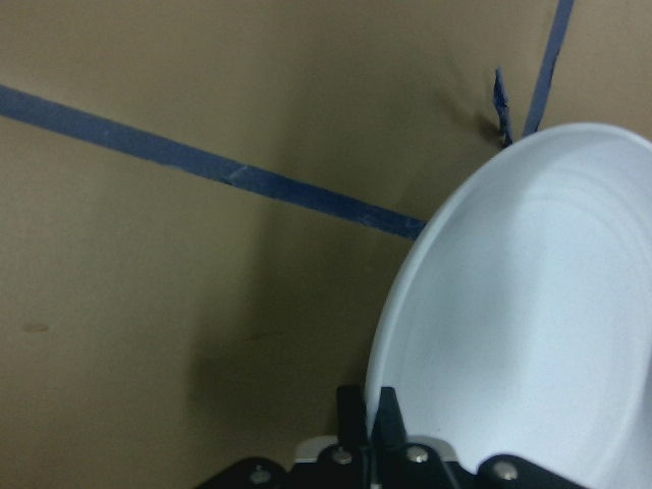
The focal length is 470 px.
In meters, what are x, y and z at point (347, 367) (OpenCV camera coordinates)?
(0.009, 0.055, 0.214)

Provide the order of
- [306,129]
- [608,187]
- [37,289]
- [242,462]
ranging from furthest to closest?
[608,187]
[306,129]
[37,289]
[242,462]

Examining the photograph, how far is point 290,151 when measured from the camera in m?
0.196

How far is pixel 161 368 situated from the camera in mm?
184

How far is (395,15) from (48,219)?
0.163m

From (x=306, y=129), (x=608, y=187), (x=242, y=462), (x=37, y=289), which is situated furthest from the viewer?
(x=608, y=187)

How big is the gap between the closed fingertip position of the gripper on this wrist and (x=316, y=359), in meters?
0.052

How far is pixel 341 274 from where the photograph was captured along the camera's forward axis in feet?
0.686

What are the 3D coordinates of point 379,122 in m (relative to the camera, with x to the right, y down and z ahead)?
(0.023, -0.055, 0.210)

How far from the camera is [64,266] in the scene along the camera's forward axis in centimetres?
16.8

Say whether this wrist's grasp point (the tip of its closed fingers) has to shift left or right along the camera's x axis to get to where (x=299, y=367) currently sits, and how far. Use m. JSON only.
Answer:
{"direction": "left", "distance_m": 0.025}

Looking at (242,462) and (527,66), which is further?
(527,66)

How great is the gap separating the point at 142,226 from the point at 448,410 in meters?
0.148

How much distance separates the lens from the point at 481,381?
0.211 meters

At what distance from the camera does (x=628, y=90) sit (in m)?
0.267

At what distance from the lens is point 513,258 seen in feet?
0.720

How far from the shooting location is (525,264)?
221 millimetres

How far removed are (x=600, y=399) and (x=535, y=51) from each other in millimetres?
182

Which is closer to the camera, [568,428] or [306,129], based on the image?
[306,129]

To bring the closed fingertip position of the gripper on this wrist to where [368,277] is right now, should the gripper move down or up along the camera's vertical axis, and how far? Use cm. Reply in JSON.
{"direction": "up", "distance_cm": 4.3}

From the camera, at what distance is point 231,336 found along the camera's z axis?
19.3cm

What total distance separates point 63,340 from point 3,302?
0.93 inches

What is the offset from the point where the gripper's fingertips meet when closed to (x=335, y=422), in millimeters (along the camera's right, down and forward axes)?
(-9, 22, 54)

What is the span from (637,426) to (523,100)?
178 millimetres

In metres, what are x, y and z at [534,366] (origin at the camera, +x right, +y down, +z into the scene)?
(0.097, 0.057, 0.224)

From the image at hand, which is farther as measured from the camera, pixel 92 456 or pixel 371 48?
pixel 371 48

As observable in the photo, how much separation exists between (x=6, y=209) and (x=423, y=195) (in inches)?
6.53
